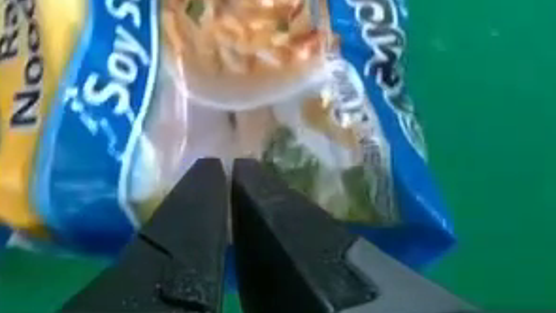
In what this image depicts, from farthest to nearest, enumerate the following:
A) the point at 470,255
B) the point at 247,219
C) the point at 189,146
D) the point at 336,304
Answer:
the point at 470,255 → the point at 189,146 → the point at 247,219 → the point at 336,304

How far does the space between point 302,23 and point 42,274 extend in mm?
92

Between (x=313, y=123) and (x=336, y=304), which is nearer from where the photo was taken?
(x=336, y=304)

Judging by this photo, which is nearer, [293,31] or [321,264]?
[321,264]

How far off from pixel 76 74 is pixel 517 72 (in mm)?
103

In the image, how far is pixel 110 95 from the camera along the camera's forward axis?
0.116 meters

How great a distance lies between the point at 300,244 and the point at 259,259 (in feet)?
0.036

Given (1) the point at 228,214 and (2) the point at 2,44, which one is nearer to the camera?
(1) the point at 228,214

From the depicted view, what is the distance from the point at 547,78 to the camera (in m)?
0.155

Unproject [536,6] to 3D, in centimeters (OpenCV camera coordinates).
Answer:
(6.2, -3.7, 15.7)

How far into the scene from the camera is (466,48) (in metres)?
0.157

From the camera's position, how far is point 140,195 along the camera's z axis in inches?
4.58

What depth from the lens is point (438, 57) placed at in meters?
0.157

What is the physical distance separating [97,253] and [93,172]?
1.8 centimetres

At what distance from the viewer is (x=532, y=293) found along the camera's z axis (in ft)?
0.487

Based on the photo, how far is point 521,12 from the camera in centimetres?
15.7

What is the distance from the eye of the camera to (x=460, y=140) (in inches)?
6.05

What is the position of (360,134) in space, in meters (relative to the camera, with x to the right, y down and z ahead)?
(0.015, -0.004, 0.118)

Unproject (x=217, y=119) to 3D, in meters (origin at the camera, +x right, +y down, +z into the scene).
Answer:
(-0.012, -0.007, 0.118)

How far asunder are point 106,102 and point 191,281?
6.0cm

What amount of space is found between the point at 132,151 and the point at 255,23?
35 millimetres

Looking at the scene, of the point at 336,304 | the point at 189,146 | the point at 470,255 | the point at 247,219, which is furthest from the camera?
the point at 470,255

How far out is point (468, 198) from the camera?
15.2 centimetres
